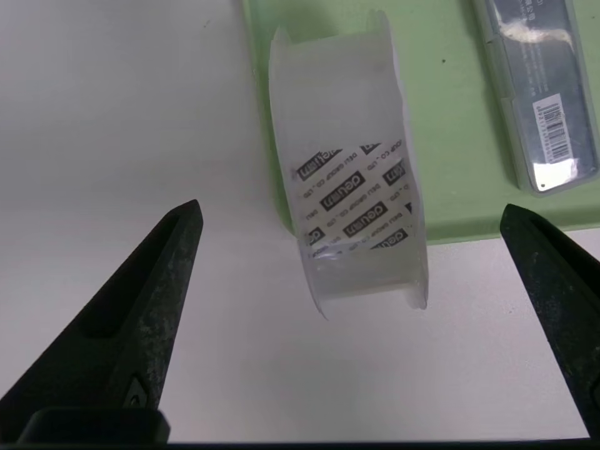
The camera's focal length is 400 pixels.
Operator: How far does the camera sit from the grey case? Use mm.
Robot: 178
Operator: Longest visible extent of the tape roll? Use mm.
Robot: 78
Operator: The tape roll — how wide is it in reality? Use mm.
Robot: 34
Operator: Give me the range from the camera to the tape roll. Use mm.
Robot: 109
